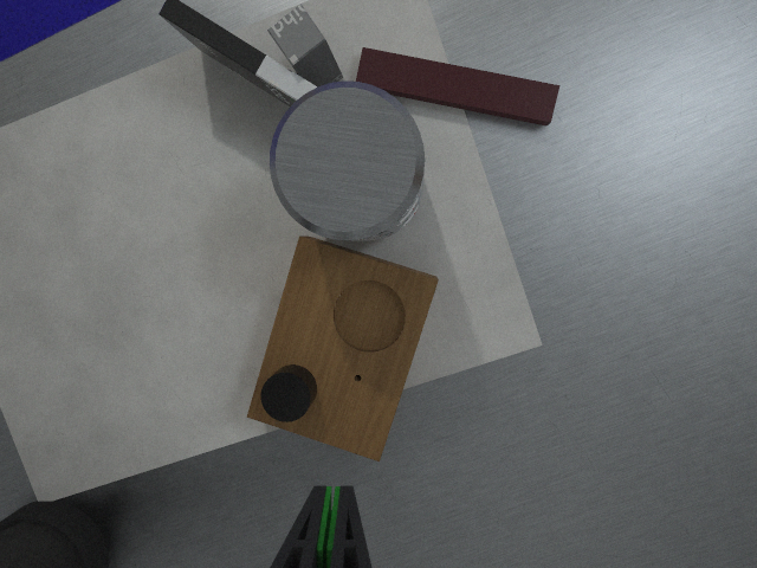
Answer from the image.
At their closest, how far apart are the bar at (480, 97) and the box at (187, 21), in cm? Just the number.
2.1
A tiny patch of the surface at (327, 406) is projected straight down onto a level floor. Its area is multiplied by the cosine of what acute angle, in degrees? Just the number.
0
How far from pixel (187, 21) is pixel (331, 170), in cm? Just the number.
14.0
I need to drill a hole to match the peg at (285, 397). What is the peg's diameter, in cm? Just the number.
3.1
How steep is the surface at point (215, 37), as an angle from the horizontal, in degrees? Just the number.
0
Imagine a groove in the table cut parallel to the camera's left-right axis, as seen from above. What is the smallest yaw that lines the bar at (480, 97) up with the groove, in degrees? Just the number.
12
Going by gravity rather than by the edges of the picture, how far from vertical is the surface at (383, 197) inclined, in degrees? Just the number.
90
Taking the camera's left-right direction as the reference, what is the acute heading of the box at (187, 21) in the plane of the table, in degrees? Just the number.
32
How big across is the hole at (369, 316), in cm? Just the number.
4.6
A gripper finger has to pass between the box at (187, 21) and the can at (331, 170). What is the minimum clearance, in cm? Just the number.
0.9
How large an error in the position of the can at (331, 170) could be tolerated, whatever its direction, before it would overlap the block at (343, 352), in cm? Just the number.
0.8
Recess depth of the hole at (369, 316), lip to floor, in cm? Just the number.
0.6
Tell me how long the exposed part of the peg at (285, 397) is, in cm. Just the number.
2.0
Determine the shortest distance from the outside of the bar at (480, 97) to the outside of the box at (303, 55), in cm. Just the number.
1.0
